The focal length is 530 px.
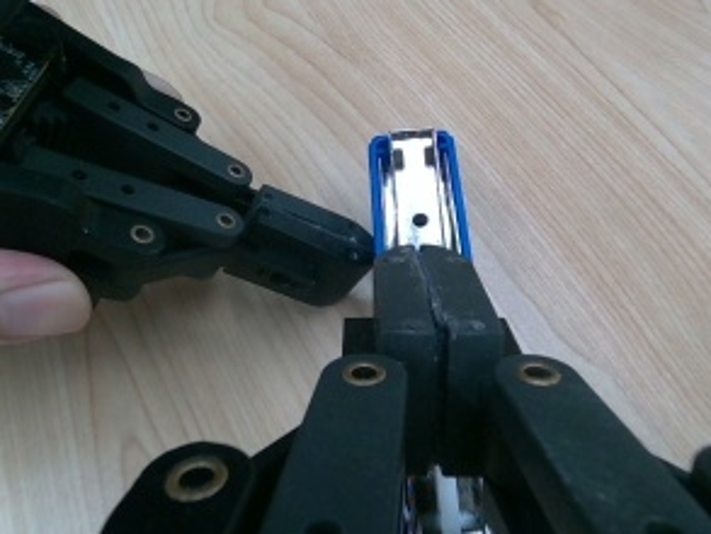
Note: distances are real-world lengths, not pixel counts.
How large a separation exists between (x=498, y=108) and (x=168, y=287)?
0.468ft

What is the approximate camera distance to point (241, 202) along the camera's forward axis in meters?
0.147

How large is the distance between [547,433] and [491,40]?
0.211m

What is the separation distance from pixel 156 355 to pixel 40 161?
0.076m

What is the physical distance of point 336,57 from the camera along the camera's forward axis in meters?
0.234

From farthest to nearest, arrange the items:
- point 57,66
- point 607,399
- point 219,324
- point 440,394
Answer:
point 219,324
point 607,399
point 57,66
point 440,394

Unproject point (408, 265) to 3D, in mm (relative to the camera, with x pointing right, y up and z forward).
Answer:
(10, 0, 96)

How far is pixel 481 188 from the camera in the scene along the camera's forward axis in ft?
0.624

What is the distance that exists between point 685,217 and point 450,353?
145 mm

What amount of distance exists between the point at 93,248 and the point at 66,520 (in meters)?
0.086

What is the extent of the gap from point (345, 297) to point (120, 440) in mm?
79

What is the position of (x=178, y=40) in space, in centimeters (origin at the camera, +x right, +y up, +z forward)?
(-8.3, 10.7, 25.0)

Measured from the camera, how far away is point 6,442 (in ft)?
0.531

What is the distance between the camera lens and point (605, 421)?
0.060 m

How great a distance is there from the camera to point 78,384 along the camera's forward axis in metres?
0.169

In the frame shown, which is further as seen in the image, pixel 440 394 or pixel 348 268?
pixel 348 268

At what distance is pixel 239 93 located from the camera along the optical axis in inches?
8.97

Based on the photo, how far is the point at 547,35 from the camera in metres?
0.227

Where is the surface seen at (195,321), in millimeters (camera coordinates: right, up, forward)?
(-52, -18, 175)

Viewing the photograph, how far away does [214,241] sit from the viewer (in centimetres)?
13.1

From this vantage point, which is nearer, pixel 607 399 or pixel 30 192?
pixel 30 192

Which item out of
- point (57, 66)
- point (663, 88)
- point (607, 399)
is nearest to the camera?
point (57, 66)

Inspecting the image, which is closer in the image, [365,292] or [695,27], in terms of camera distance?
[365,292]
